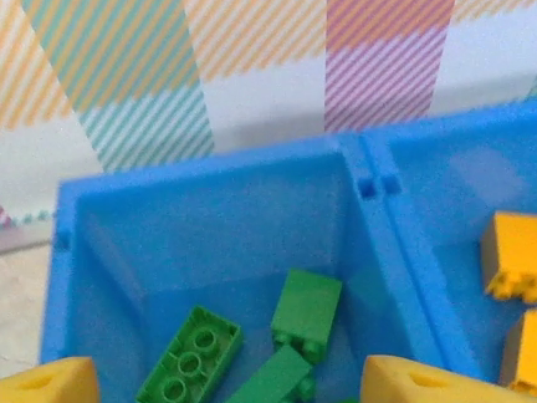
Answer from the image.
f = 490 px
With image rows numbered from the top starting at zero, is the row number of the yellow brick @ (520, 246) smaller than that of the green lego @ (185, 377)?
yes

Which way, left or right in the image, would the green lego @ (185, 377) be shoved if the yellow brick @ (520, 246) were pushed straight into it?
left

Which side of centre would the green lego @ (185, 377) appear on in a copy of this photo wrongly mirrored left-to-right once, right or left?
right

After the wrist spins the camera 360 degrees about its viewing axis, where does the yellow brick @ (520, 246) appear, right or left?
right

